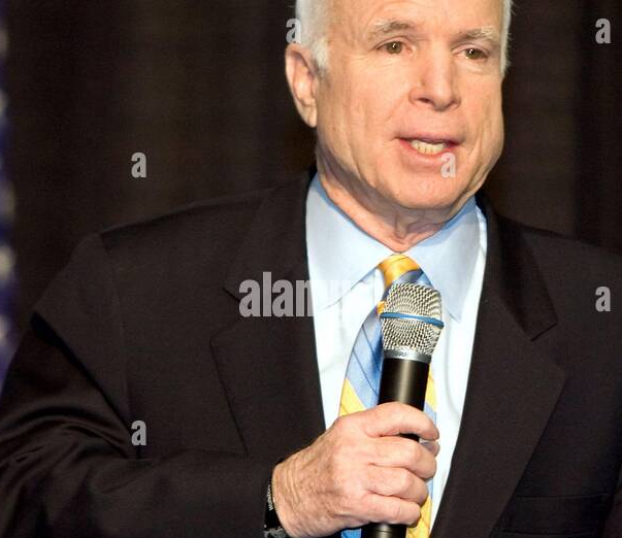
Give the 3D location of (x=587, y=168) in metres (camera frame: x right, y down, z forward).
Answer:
(0.58, -0.21, 3.48)

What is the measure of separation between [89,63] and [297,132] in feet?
1.49

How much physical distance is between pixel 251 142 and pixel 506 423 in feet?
4.61

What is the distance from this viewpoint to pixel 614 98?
137 inches

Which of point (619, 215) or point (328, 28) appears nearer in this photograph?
point (328, 28)

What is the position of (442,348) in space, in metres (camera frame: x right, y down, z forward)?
(0.18, 0.11, 2.27)

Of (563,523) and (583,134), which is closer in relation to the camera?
(563,523)

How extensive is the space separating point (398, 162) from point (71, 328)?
0.51 m

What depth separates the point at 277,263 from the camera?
231 centimetres

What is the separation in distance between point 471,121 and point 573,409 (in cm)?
42

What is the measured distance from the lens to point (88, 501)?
6.69 ft

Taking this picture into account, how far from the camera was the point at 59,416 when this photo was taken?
7.32ft

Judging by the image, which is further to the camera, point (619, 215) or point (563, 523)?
point (619, 215)

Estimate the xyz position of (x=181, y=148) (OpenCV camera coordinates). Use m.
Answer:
(-0.27, -0.25, 3.43)

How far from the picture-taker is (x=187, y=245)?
2.36 m

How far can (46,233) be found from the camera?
11.3ft

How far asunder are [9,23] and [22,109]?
0.18 metres

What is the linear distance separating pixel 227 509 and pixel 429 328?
330mm

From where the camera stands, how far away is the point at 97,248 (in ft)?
7.70

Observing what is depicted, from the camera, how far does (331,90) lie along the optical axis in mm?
2400

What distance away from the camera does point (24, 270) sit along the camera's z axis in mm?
3449
